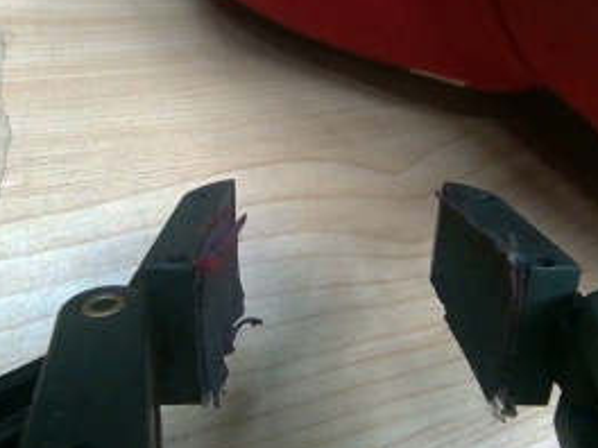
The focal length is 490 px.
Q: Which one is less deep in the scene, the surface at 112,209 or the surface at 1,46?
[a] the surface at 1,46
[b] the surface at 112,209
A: [b] the surface at 112,209
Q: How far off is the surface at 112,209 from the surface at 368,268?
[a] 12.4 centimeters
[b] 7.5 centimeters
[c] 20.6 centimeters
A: [b] 7.5 centimeters
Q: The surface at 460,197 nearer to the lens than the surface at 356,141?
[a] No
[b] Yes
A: [b] Yes
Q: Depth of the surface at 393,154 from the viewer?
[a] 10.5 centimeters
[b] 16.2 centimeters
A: [b] 16.2 centimeters
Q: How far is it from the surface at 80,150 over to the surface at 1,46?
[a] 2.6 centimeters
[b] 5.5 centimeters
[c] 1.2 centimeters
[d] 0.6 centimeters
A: [b] 5.5 centimeters
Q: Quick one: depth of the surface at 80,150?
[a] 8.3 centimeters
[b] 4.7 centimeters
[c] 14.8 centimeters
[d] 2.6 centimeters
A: [c] 14.8 centimeters
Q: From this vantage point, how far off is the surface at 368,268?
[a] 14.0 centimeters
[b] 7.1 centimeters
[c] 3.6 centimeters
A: [a] 14.0 centimeters
